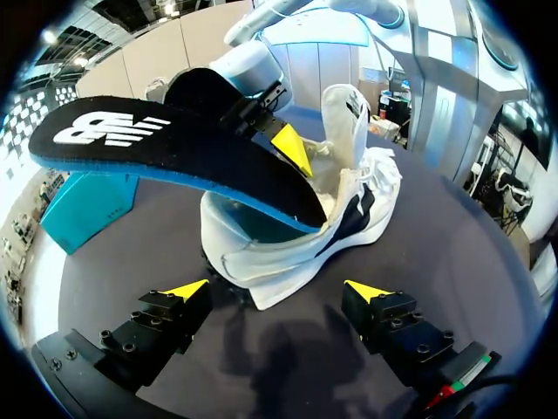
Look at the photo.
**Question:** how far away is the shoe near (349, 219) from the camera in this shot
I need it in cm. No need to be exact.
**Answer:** About 17 centimetres

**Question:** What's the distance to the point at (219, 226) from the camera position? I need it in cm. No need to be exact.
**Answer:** About 12 centimetres

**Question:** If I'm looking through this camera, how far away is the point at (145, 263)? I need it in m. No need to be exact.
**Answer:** About 0.23 metres

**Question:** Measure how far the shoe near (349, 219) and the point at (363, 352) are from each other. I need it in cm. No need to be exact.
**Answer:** About 14 centimetres

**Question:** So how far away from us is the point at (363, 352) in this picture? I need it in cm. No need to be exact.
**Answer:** About 13 centimetres

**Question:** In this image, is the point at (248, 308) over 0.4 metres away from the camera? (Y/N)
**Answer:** N

